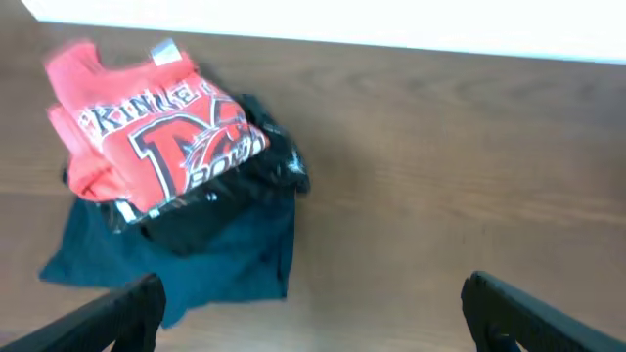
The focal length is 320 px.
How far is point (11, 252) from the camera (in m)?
0.415
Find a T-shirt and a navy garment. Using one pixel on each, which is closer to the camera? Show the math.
T-shirt: pixel (155, 131), depth ≈ 29.3 cm
Navy garment: pixel (238, 273), depth ≈ 35.8 cm
Comparison: 29.3 < 35.8
Answer: T-shirt
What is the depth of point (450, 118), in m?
0.551
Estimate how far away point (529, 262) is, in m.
0.450
